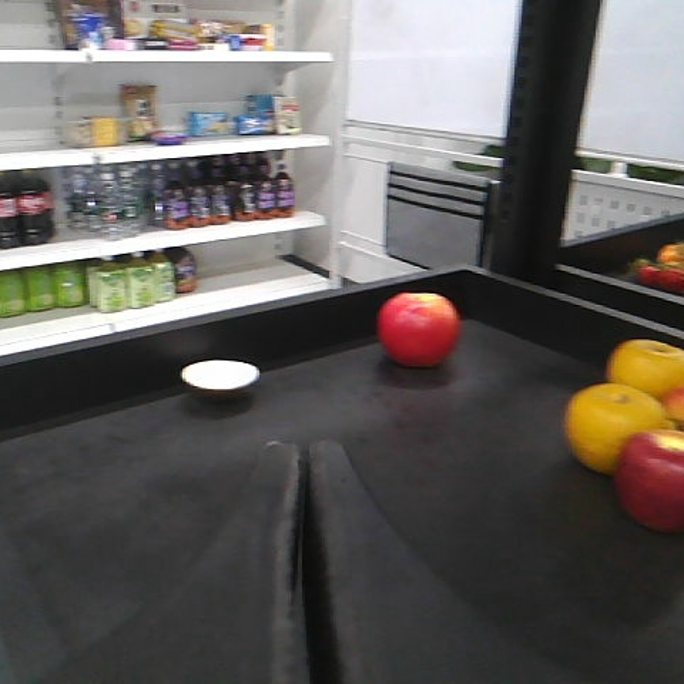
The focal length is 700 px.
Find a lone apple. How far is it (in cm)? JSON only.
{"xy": [418, 328], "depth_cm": 82.7}
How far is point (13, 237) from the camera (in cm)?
229.6
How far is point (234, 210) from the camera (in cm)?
266.8
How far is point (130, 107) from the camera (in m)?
2.582
